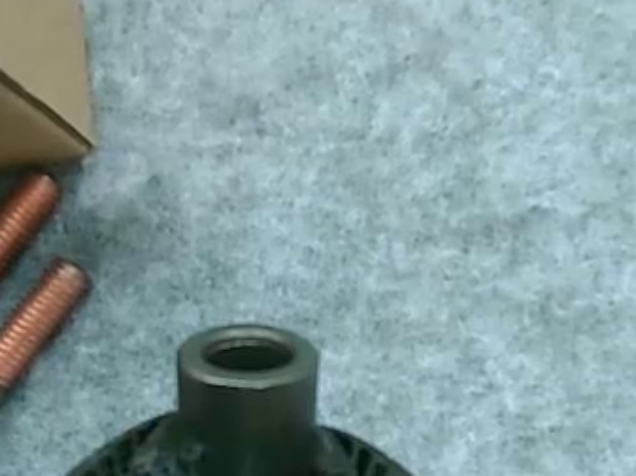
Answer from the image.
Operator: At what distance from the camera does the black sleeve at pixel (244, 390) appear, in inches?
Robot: Depth: 4.0 in.
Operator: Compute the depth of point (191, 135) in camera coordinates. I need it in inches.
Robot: Around 7.1 in.
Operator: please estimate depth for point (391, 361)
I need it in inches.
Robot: Around 6.4 in.
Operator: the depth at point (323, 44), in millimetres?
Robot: About 179 mm.
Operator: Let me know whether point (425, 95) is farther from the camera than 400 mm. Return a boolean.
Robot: false
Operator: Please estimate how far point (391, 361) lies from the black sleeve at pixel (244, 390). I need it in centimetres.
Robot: I'd say 6.7 cm.
